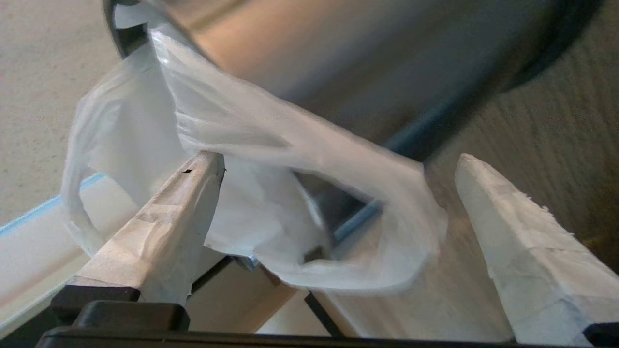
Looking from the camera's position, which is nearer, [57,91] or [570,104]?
[570,104]

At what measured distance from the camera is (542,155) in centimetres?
37.2

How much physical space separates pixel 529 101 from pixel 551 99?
20 mm

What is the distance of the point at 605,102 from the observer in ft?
0.975

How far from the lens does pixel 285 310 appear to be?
1.658 meters

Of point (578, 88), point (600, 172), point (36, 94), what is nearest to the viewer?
point (578, 88)

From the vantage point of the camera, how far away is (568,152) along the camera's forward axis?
1.144 feet

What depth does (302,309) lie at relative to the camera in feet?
5.462

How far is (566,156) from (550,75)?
10.1 centimetres

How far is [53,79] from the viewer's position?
38.2cm

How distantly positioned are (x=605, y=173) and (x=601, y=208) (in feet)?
0.161

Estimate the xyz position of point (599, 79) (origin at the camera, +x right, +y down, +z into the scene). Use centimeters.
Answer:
(27.0, -9.2, 28.9)

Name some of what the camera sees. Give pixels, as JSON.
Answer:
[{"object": "steel bin", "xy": [367, 63]}, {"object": "trash bag", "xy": [252, 144]}]

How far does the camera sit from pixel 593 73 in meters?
0.290

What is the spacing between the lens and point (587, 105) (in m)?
0.308

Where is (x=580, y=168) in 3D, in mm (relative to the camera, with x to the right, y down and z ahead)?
(306, -10, 350)

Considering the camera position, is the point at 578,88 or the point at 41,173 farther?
the point at 41,173

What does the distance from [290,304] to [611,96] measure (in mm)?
1618
